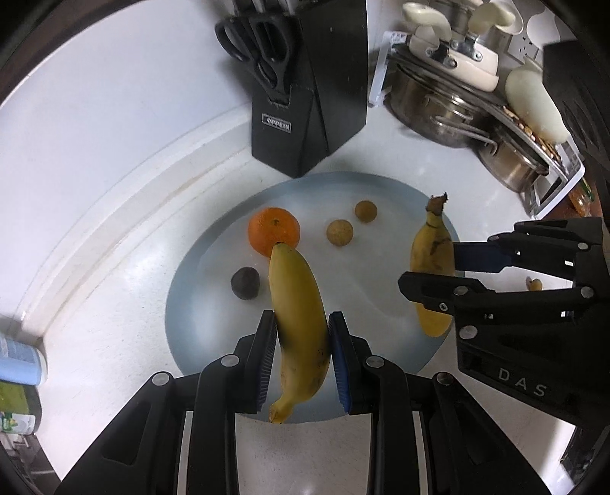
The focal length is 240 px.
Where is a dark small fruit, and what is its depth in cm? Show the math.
Location: (246, 281)
Edges: (245, 266), (245, 299)
Size in pixels = 299 − 266 = 33 px
Actual size ≈ 2.9 cm
Depth = focal length × actual size ÷ size in pixels = 240 × 2.9 ÷ 33 = 21.1 cm
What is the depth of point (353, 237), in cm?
23.8
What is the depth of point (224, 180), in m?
0.276
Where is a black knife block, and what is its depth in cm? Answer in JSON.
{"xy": [325, 112], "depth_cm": 21.3}
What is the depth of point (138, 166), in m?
0.208
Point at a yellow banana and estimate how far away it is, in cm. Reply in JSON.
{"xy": [295, 294], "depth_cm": 11.1}
